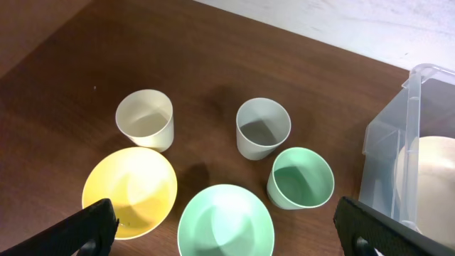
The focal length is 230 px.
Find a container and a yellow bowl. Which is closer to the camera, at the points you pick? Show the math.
Container: at (417, 116), depth ≈ 26.0 cm
Yellow bowl: at (131, 178), depth ≈ 35.3 cm
Compare the depths: 26.0 < 35.3
Answer: container
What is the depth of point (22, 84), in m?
0.430
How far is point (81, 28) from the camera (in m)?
0.510
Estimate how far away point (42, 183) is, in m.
0.347
